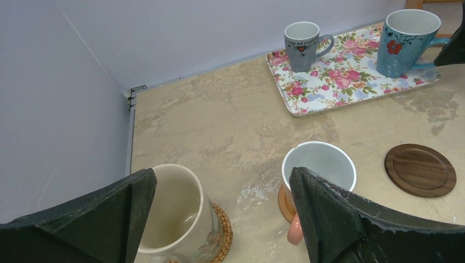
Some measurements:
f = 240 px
Prompt: In this wrist-camera shot, is the cream mug near (176,207) to the right or the left of the orange coaster near (288,212)?
Response: left

Prompt: Is a 3.3 inches forward movement of the gripper going to undershoot the orange coaster near (288,212) with the fingertips? (yes/no)
Response: no

